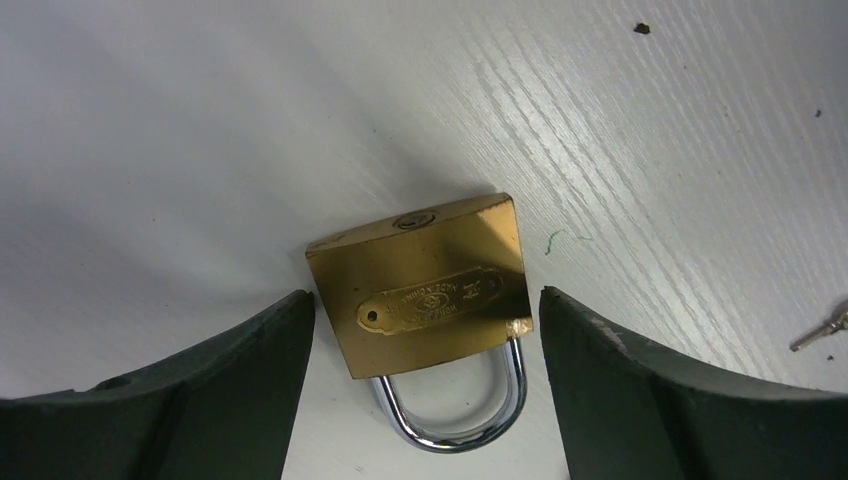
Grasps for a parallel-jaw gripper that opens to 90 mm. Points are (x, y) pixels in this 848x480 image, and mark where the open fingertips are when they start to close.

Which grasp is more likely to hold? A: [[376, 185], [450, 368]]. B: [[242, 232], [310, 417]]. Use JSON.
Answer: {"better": "A", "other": "misses"}

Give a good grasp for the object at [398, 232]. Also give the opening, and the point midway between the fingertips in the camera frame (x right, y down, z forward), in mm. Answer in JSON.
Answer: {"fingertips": [[396, 183], [447, 367]], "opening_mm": 73, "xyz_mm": [-2, 15, 149]}

